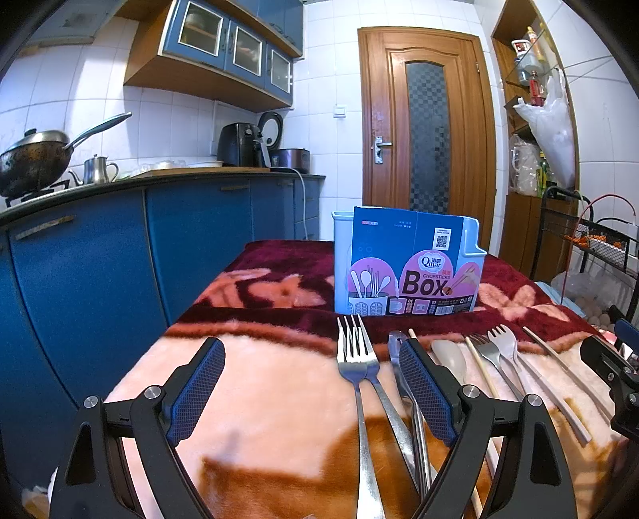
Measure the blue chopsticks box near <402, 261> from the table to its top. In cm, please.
10.9cm

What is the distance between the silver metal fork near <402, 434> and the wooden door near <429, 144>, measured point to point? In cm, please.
156.0cm

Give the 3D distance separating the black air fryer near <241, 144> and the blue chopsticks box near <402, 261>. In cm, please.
112.8cm

